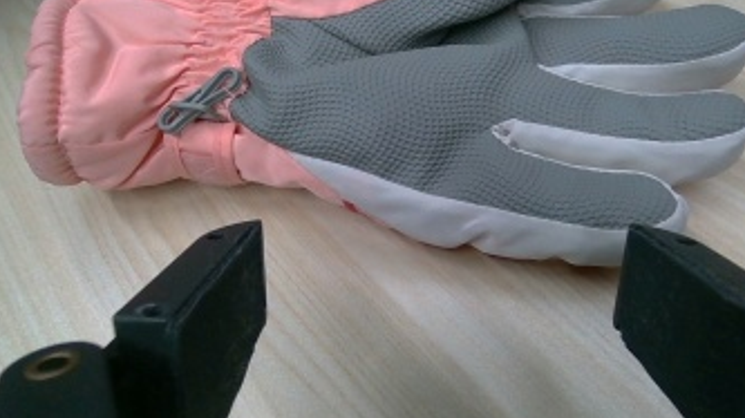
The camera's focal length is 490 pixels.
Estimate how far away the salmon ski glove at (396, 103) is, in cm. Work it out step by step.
Physical size ≈ 19.2 cm
Opposite edges: (21, 103), (743, 103)
Size in the image = 743 - 21 = 722 px
Depth = focal length × physical size / size in the image = 490 × 19.2 / 722 = 13.0 cm
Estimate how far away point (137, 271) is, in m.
0.155
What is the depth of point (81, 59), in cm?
13.1
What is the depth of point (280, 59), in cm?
14.1
